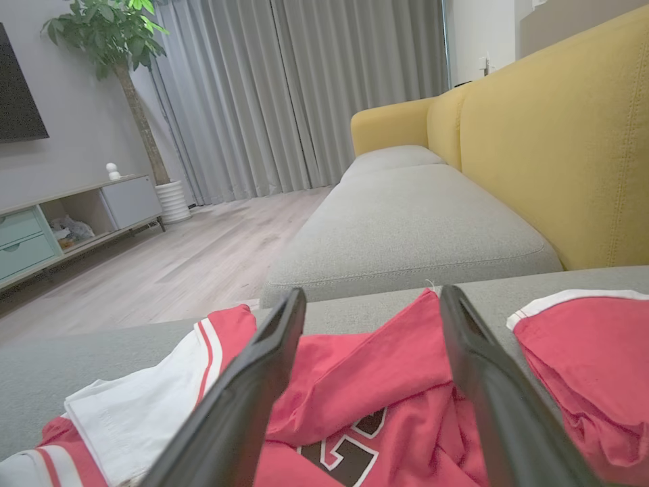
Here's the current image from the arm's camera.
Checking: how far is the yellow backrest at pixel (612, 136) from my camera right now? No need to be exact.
421 mm
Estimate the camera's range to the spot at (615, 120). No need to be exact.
414 mm
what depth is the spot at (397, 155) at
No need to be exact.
2047 mm
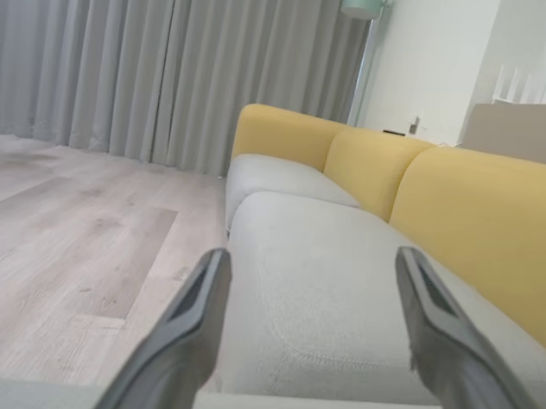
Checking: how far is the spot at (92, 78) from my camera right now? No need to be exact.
3420 mm
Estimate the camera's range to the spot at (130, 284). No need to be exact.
1398 mm
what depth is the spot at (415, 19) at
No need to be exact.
2616 mm
